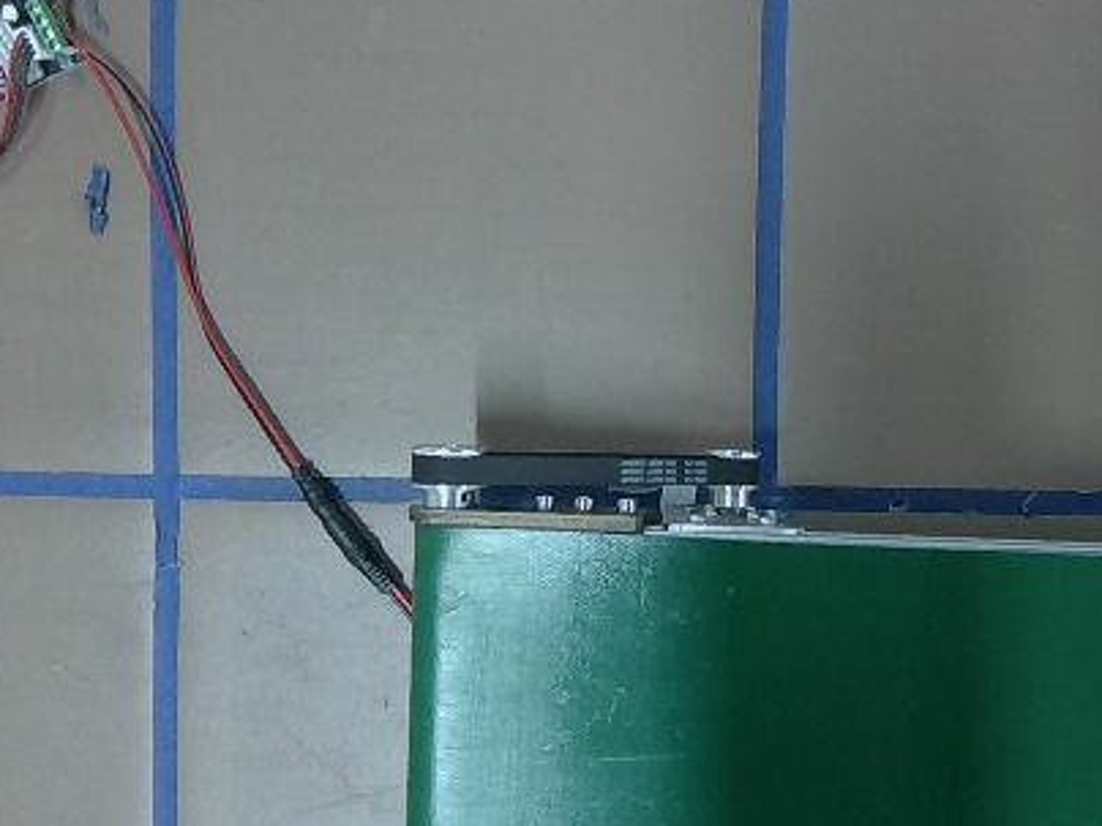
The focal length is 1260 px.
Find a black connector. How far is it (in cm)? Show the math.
Location: (331, 505)
Endpoints: (301, 467), (399, 598)
Apparent size = √((399 - 301)² + (598 - 467)²) = 164 px
Real size ≈ 6.5 cm
Distance = focal length · real size / apparent size = 1260 · 6.5 / 164 = 49.9 cm
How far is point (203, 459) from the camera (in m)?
0.51
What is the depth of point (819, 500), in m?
0.51
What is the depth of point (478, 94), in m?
0.50
